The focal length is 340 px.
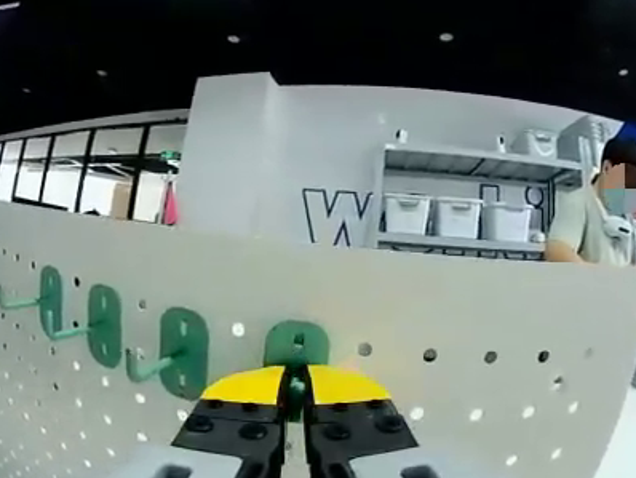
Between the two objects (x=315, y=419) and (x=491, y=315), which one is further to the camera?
(x=491, y=315)

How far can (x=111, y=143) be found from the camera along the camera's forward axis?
11.936ft

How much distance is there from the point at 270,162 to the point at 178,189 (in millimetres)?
831

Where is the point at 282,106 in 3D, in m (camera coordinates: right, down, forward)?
(-0.299, -1.140, 2.745)

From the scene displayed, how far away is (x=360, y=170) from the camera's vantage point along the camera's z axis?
2.57 metres

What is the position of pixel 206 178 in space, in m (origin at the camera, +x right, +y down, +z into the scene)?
(-0.907, -0.491, 2.634)

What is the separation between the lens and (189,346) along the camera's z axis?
138 millimetres

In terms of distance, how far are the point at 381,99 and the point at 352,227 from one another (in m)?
1.08

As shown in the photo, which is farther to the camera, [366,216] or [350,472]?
[366,216]

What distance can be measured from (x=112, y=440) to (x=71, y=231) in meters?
0.13

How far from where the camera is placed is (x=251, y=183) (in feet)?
8.43

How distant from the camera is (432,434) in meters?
0.12

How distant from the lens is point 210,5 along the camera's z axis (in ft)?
6.43

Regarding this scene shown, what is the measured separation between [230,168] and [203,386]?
262.9 cm

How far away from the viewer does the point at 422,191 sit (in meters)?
2.44

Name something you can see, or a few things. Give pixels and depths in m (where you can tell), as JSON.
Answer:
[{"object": "green hook assembly", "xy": [296, 341], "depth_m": 0.129}, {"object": "pegboard", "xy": [478, 358], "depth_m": 0.119}, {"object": "person", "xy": [596, 223]}]

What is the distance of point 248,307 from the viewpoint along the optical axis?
0.443 feet

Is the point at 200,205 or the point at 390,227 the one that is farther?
the point at 200,205
